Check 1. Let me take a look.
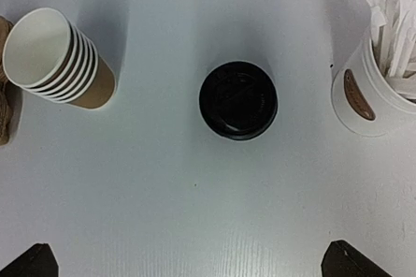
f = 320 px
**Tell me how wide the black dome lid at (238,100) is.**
~8.9 cm

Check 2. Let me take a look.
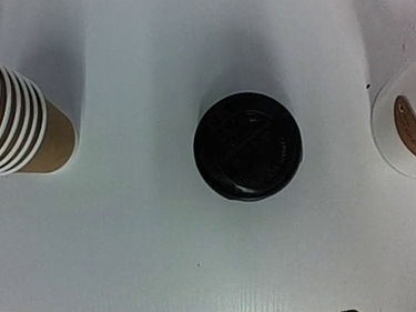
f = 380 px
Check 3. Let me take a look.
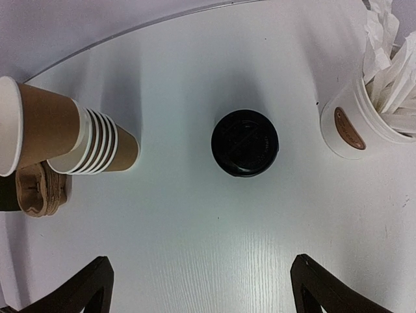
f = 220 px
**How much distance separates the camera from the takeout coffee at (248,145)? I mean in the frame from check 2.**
~30.2 cm

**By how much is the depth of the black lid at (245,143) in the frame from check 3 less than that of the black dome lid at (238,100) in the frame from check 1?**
7.8 cm

